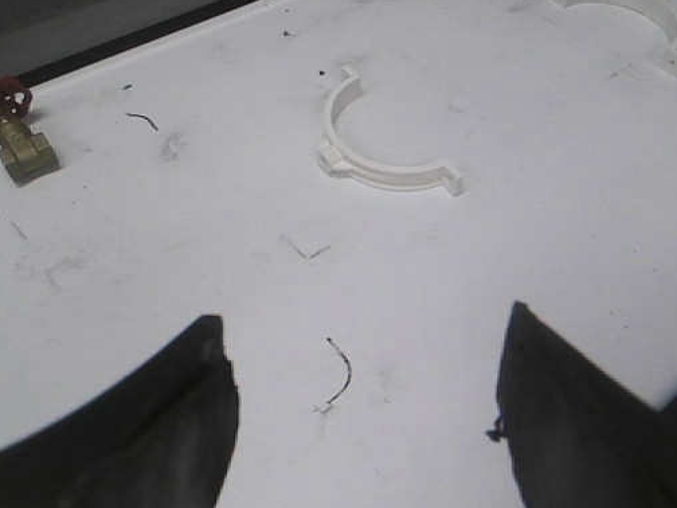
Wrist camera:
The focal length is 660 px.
Question: Range to the point at (66, 391)? Reply in plain English.
Answer: Looks like 393 mm.

Question: Where along the depth axis is the point at (309, 304), counting from the camera? Reply in plain English.
Answer: Close to 424 mm.

Question: Estimate depth: the point at (246, 198). Reply in plain English.
Answer: I'd estimate 477 mm.

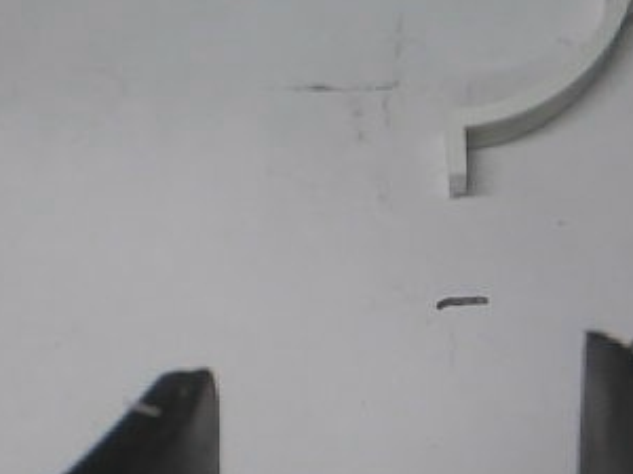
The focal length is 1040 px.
Question: Range to the point at (20, 274)? Reply in plain English.
Answer: Looks like 326 mm.

Question: Where along the depth axis is the point at (572, 163), counting from the camera? Reply in plain English.
Answer: Close to 318 mm.

Question: Estimate depth: the point at (39, 28). Reply in plain English.
Answer: I'd estimate 348 mm.

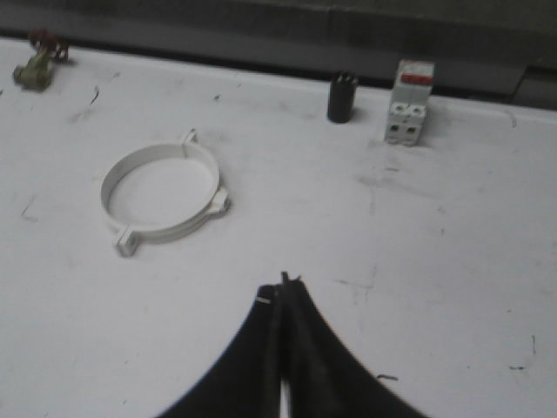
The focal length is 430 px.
Question: Range to the point at (429, 333)? Reply in plain English.
Answer: Looks like 342 mm.

Question: Where along the depth axis is the point at (265, 260), counting from the camera? Reply in plain English.
Answer: Close to 390 mm.

Question: Estimate depth: the point at (190, 192). Reply in plain English.
Answer: I'd estimate 445 mm.

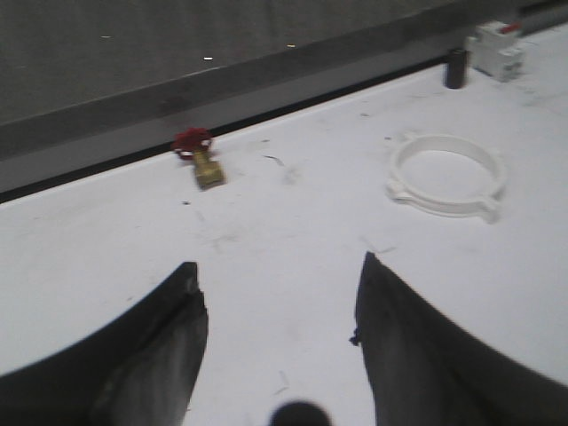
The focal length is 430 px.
Question: Range to the point at (291, 405)? Reply in plain English.
Answer: Looks like 322 mm.

Question: Where along the depth axis is the point at (93, 83), counting from the camera? Reply in plain English.
Answer: Close to 532 mm.

Question: Estimate depth: the point at (366, 320). Reply in plain English.
Answer: I'd estimate 118 mm.

